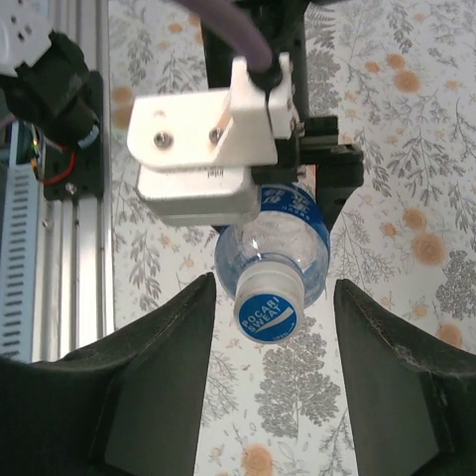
what depth is the cap located at (270, 293) at
Options: 3.5 in | 1.9 in | 6.3 in
6.3 in
whats the distance to the blue label located at (268, 317) from the gripper fingers
Options: 1.5 in | 0.8 in
0.8 in
